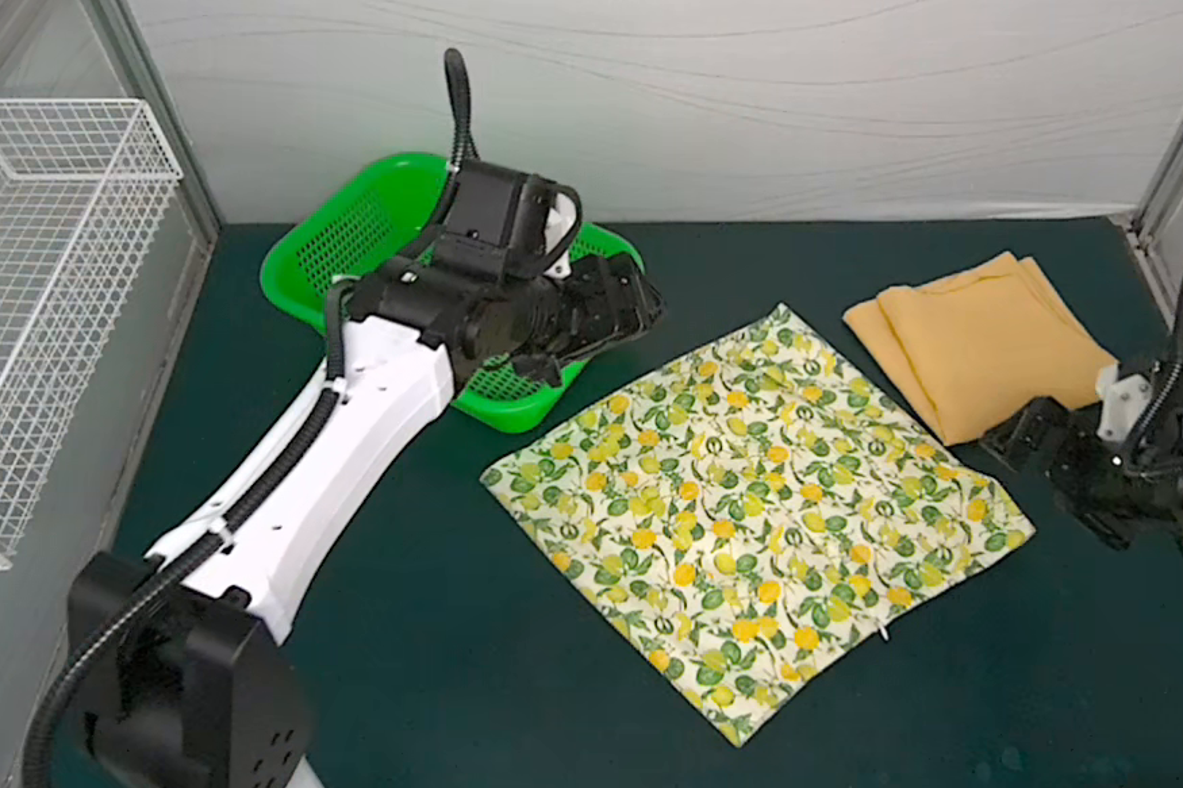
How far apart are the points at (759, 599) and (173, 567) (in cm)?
58.1
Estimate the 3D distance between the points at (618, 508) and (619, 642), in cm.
13.4
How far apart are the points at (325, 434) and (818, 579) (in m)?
0.57
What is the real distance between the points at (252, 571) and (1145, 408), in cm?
60.7
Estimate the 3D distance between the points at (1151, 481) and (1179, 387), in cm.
8.0
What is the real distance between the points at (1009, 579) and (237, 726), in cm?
72.9
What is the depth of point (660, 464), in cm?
101.7
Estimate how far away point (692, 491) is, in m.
0.99
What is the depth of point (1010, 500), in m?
0.95
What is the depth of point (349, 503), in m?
0.51
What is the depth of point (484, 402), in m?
0.96
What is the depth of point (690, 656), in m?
0.88
